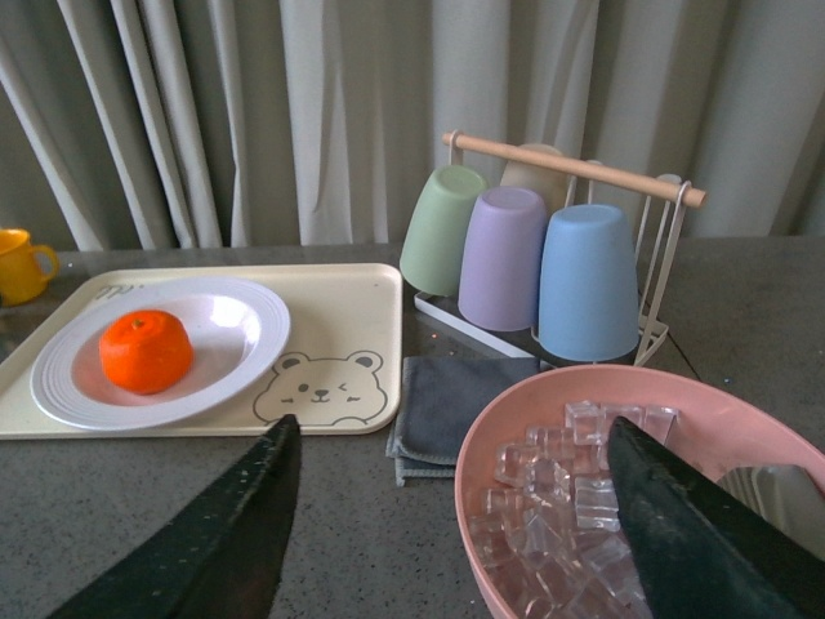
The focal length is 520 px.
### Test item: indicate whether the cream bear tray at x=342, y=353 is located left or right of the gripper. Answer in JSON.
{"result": "left"}

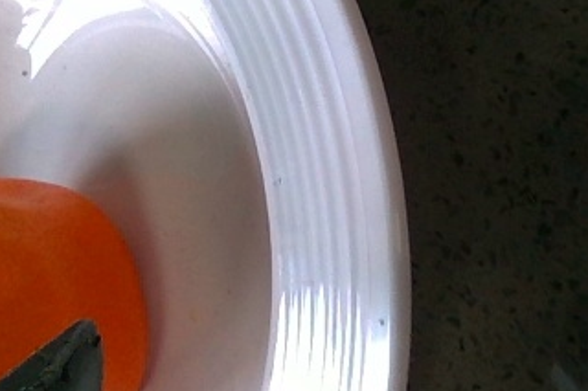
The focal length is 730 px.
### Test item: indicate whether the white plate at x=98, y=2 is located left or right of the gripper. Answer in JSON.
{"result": "left"}

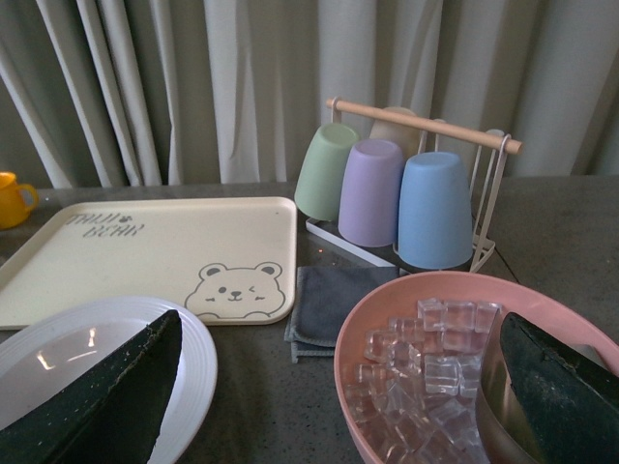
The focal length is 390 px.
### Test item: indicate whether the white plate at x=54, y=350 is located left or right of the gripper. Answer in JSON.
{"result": "left"}

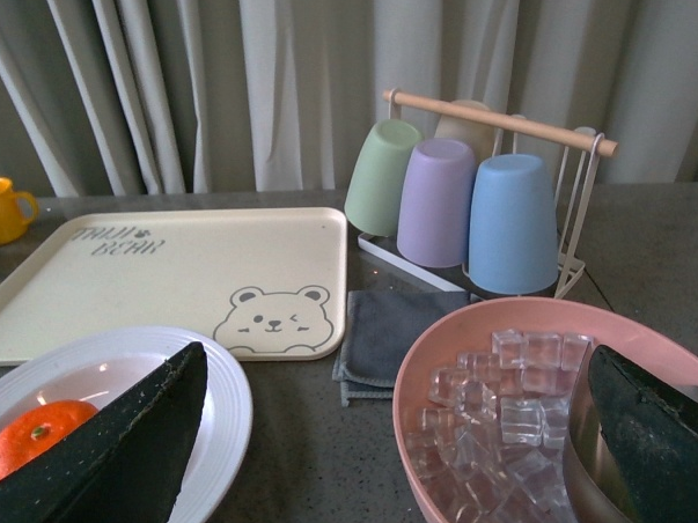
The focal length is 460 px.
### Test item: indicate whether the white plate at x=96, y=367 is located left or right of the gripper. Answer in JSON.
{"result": "left"}

